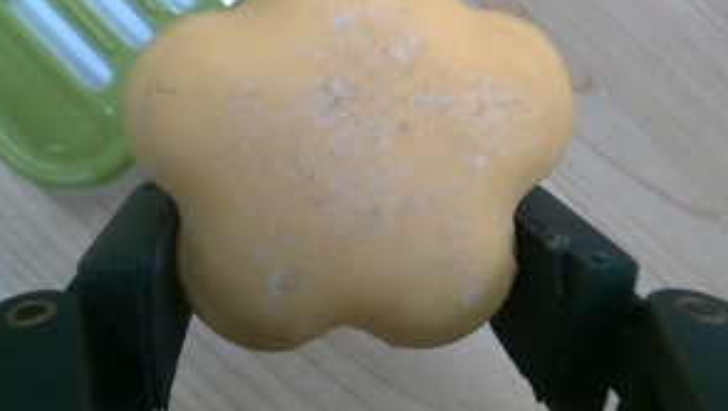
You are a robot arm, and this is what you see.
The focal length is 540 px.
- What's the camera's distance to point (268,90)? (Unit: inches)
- 2.7 inches.
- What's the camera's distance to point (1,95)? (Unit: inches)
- 5.0 inches.
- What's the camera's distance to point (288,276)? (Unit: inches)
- 2.9 inches.
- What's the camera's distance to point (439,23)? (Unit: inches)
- 2.8 inches.
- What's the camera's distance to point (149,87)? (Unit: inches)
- 2.6 inches.
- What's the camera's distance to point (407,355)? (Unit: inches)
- 7.0 inches.
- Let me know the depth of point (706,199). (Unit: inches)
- 7.7 inches.
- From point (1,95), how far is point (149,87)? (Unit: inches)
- 3.5 inches.
